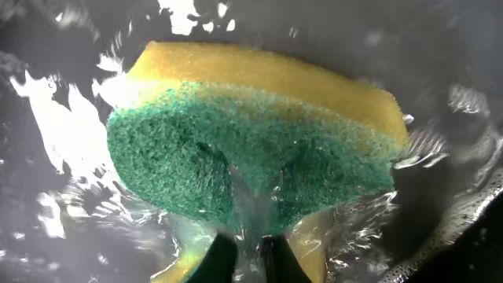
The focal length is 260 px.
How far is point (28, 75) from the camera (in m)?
0.082
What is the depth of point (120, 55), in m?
0.079
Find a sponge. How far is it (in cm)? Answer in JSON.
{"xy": [251, 149], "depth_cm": 7.3}
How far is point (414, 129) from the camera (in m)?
0.086
